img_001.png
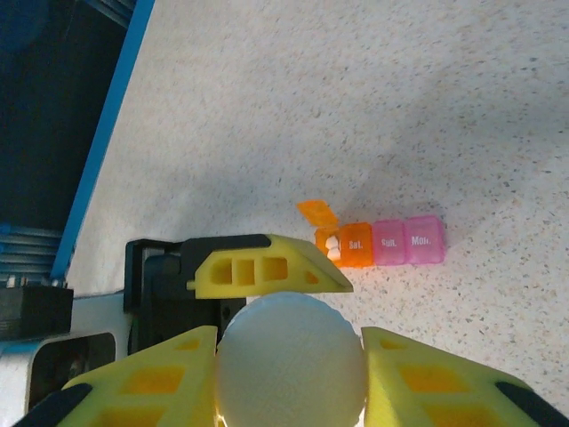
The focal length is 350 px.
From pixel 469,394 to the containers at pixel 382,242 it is 24.7 cm.
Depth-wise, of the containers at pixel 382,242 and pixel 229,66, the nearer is the containers at pixel 382,242.
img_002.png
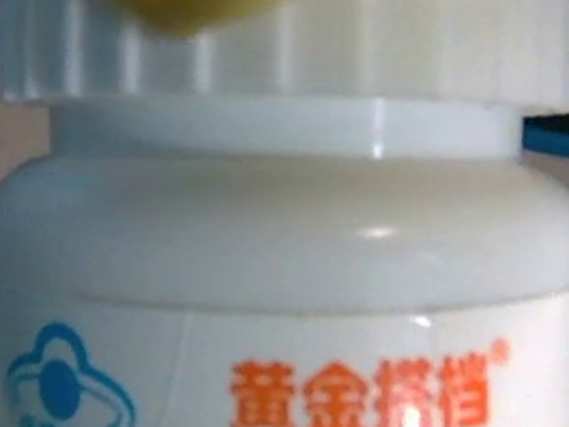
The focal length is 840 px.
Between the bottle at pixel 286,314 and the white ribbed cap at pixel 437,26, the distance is 2.0 cm.
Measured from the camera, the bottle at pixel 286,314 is 4.8 cm away.
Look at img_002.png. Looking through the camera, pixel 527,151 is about 61.6 cm away.
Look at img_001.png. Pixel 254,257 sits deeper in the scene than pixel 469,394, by 8.2 cm.
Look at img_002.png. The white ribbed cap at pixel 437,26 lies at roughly 5.2 cm from the camera.
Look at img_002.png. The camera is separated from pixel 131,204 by 5.1 cm.
